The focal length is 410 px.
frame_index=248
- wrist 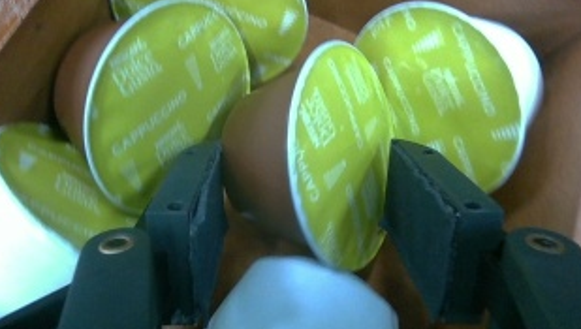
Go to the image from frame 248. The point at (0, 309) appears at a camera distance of 7 centimeters.
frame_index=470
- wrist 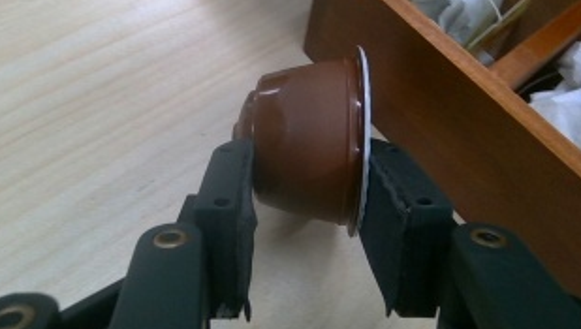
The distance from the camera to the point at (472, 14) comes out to 13 centimeters.
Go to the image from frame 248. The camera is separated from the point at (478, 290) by 7 centimeters.
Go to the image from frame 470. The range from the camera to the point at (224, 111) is 16 centimeters.
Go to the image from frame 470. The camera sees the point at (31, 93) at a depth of 15 centimeters.
